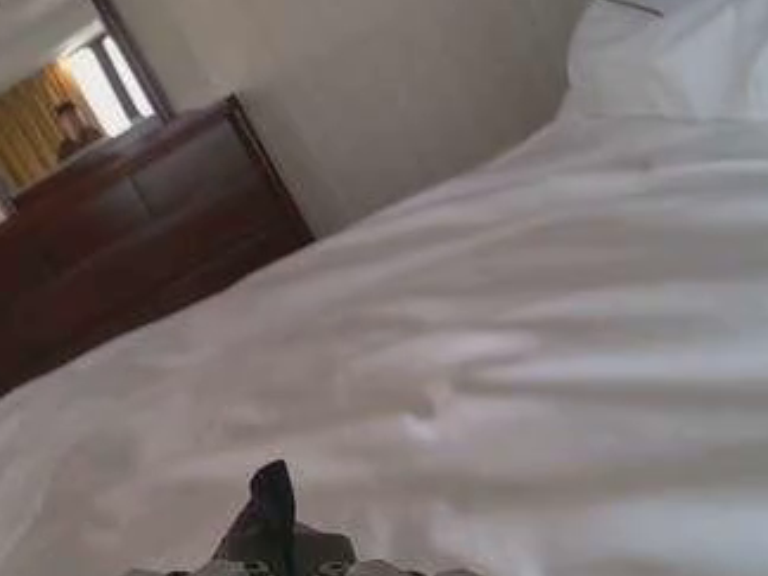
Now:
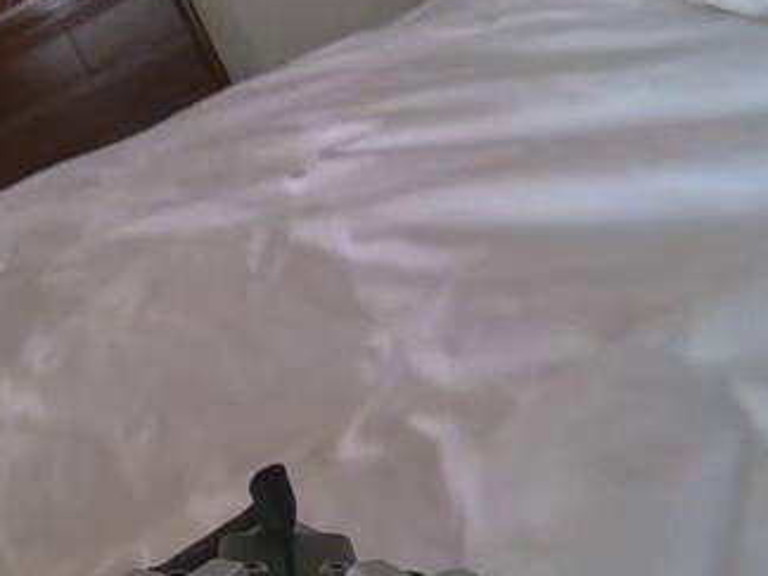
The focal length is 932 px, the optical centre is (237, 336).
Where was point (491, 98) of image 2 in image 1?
[716, 309]
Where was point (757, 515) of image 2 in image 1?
out of view
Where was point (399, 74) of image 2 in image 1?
[538, 249]
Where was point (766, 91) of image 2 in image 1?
out of view
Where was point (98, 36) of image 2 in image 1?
[163, 180]
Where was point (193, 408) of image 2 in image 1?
out of view
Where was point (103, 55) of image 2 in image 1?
[168, 199]
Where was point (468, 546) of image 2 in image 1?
out of view
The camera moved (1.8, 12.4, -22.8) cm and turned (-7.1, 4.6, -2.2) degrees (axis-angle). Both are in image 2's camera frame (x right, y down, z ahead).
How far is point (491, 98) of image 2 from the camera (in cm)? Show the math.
Same point in image 1: (716, 309)
Lens distortion: small
With the camera's turn undone = (716, 309) rotated by (7.1, -4.6, 2.2) degrees = (632, 212)
Disparity in x = 632 - 491 = 141 px
Pixels from centre = 632 - 237 = 395 px
Depth = (focal length · move right - pixels from centre · move ahead) / disparity = (932 · 1.8 - 395 · (-22.8)) / 141 = (1677.6 - (-9006)) / 141 = 10683.6 / 141 = 75.8 cm
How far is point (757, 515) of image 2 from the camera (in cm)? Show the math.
Same point in image 1: out of view, so can't triangulate
Depth ≈ 29.2 cm
